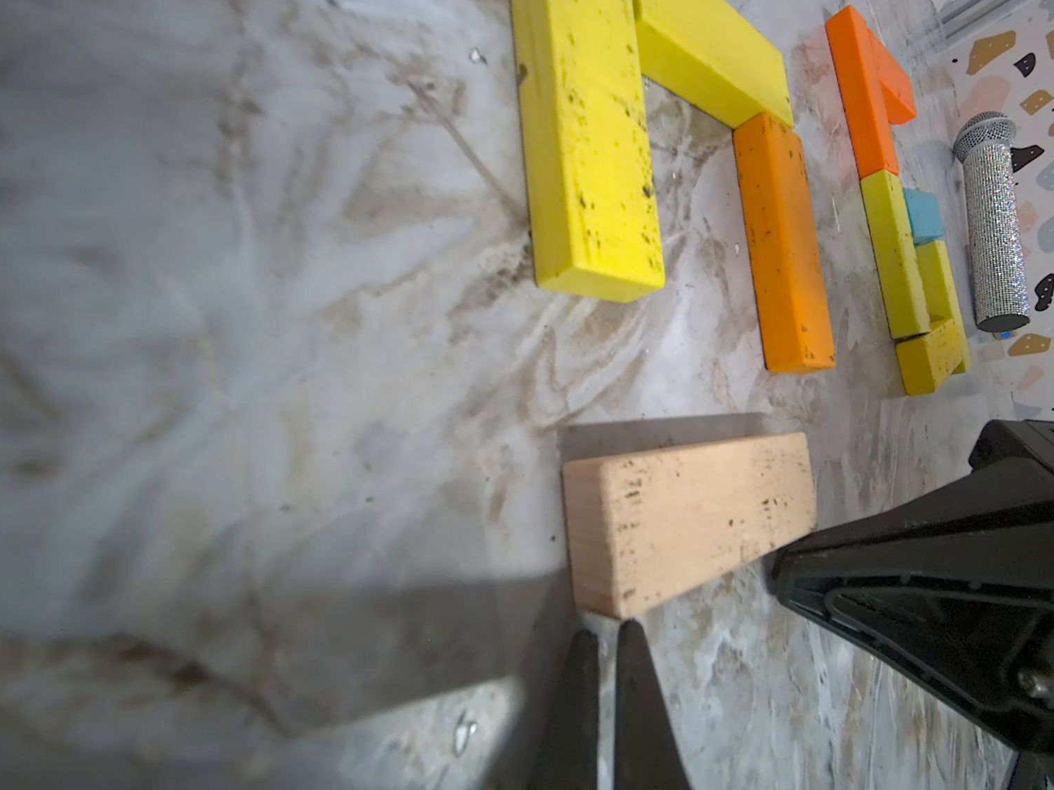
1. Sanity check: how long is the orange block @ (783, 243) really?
approximately 8.9 cm
